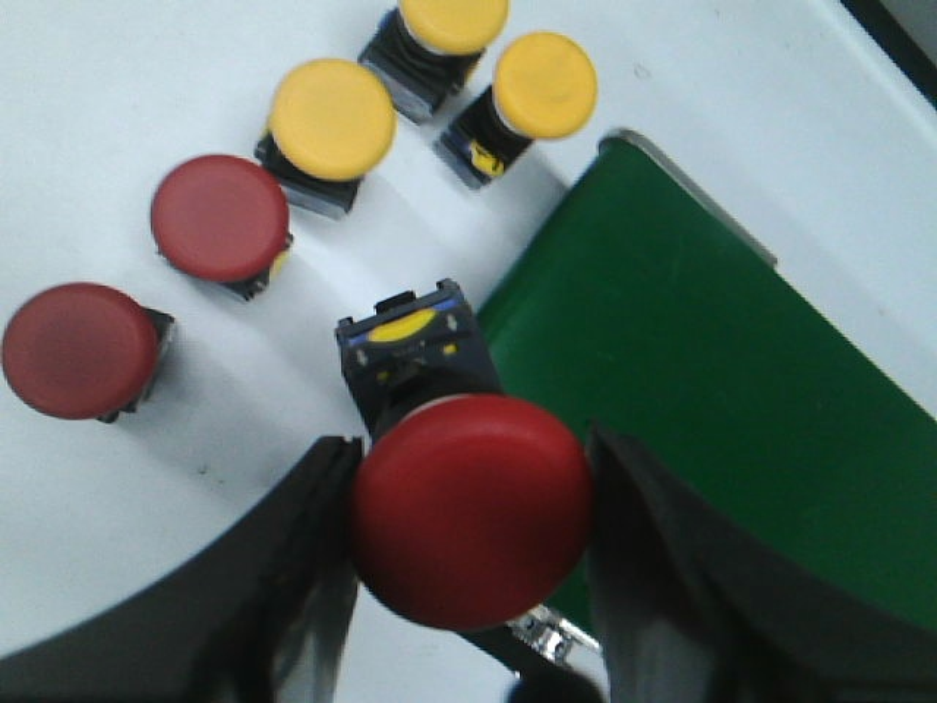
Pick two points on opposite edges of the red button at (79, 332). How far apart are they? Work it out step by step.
Actual size ≈ 3.7 cm
Endpoints: (79, 283), (79, 418)
Apparent size = 418 - 283 = 135 px
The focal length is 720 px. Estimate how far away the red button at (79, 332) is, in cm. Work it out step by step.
Depth = focal length · actual size / apparent size = 720 · 3.7 / 135 = 19.7 cm
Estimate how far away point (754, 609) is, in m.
0.068
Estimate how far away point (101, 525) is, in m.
0.263
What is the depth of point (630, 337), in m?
0.254
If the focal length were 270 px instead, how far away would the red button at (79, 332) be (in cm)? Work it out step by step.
Depth = focal length · actual size / apparent size = 270 · 3.7 / 135 = 7.4 cm
